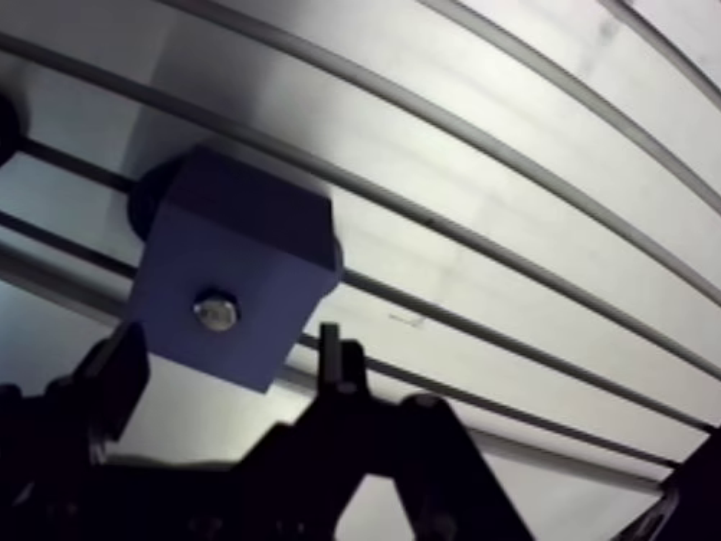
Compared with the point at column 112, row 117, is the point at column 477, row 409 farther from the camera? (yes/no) yes
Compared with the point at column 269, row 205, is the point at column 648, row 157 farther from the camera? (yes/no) yes
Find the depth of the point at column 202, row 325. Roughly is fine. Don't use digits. twenty-three centimetres
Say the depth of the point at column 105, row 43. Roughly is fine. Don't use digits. twenty-three centimetres
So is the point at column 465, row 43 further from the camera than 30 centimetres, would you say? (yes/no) no
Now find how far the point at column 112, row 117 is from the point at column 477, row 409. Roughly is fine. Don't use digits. twenty-nine centimetres
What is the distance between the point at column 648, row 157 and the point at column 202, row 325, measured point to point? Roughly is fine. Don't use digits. twenty-five centimetres
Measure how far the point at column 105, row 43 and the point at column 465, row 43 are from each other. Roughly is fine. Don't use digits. seventeen centimetres
